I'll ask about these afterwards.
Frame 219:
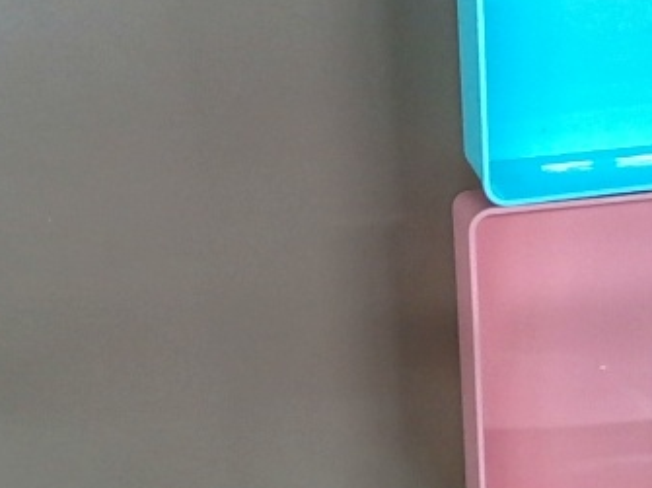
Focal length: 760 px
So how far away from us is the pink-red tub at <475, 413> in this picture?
0.551 m

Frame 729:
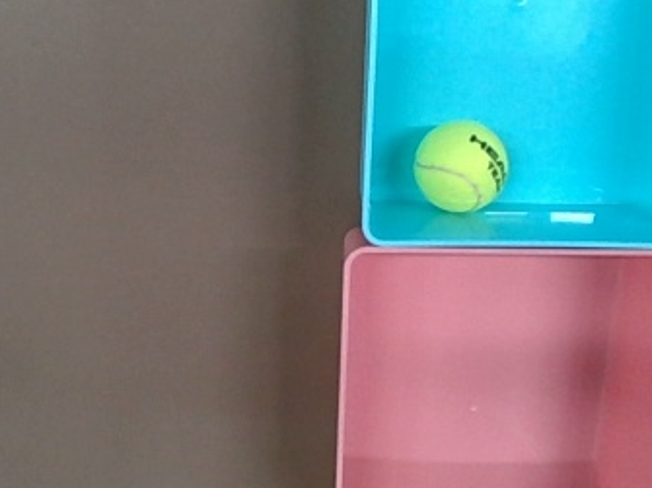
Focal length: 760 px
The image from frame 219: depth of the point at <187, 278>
0.583 m

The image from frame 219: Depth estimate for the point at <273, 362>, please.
0.605 m

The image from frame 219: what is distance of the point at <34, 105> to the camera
0.542 m

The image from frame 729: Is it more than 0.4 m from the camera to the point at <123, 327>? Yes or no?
Yes

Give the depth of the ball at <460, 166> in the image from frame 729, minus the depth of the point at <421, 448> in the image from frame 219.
-0.088 m

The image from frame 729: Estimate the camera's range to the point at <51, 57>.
0.547 m

